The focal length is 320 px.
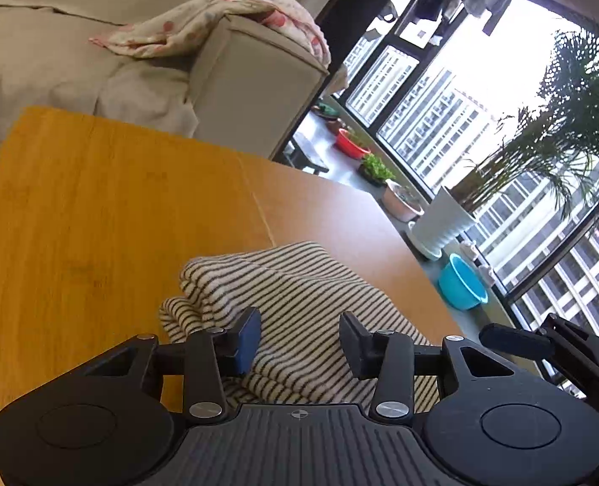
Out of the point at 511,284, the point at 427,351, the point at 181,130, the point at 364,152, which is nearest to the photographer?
the point at 427,351

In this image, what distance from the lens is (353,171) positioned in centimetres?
238.1

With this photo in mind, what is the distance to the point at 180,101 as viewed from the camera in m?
0.565

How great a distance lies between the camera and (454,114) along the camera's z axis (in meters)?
2.243

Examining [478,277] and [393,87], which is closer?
[478,277]

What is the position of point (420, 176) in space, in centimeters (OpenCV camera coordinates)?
(103.6, -56.7, 253.0)

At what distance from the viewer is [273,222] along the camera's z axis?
1.059 feet

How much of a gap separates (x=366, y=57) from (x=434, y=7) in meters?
1.206

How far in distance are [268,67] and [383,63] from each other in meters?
2.929

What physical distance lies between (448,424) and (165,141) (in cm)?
34.9

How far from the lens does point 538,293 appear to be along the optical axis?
1.637 m

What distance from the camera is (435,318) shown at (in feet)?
1.233

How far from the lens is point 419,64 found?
8.109 feet

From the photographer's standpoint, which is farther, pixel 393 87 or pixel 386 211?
pixel 393 87

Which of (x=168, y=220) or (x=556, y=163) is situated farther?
(x=556, y=163)

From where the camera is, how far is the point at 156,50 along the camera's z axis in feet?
1.918

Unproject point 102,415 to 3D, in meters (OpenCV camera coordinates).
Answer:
(-0.043, 0.038, 0.051)

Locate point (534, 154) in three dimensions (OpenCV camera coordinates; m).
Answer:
(1.389, -0.524, 1.439)

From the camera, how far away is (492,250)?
1.931 metres

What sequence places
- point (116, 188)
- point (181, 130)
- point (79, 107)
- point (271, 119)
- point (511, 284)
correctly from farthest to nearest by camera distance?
1. point (511, 284)
2. point (271, 119)
3. point (181, 130)
4. point (79, 107)
5. point (116, 188)

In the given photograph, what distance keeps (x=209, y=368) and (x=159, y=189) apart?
0.731 ft

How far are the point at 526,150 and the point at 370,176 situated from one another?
1221 millimetres

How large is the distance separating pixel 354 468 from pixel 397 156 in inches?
112.54
